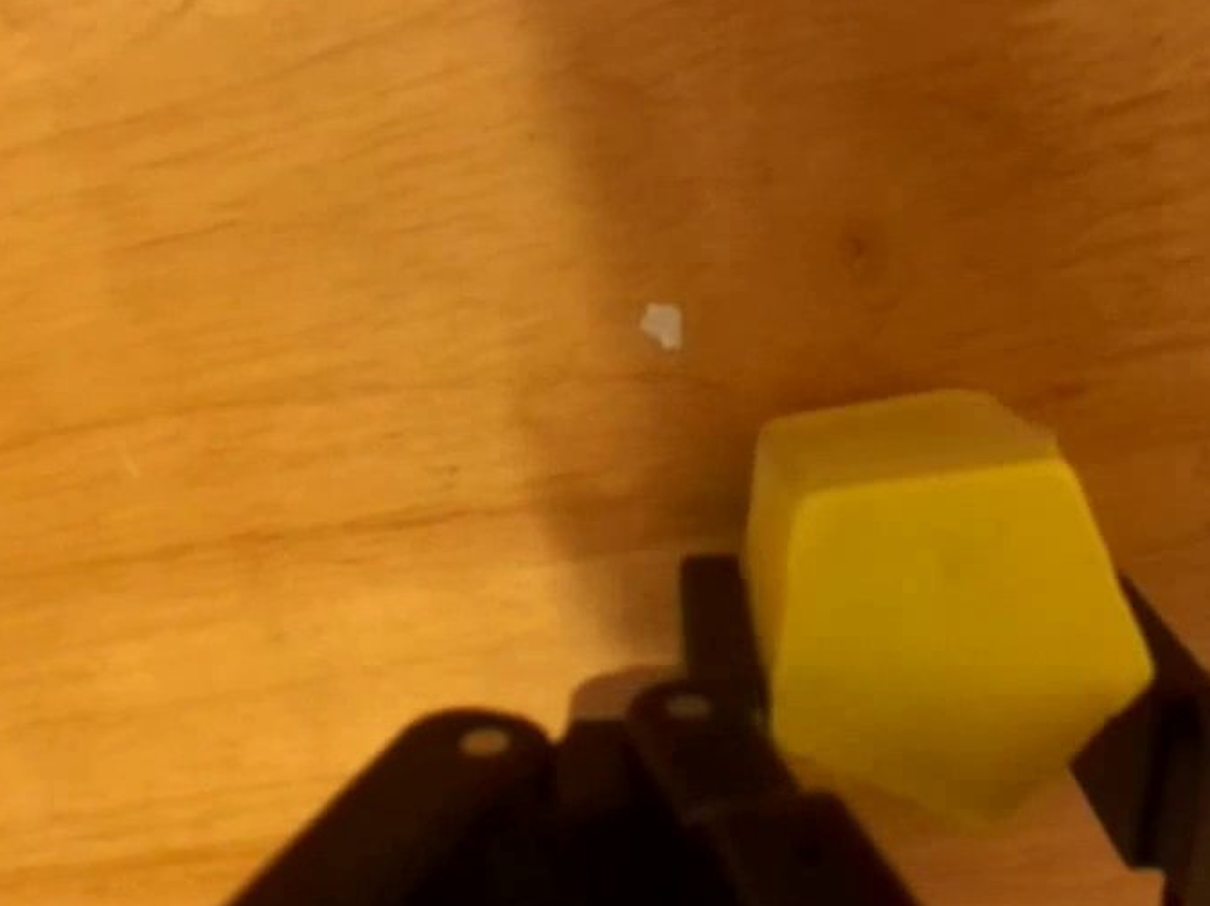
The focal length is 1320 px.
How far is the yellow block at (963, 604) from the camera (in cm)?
13.4
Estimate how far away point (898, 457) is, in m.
0.142
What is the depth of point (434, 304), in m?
0.175
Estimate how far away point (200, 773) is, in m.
0.206
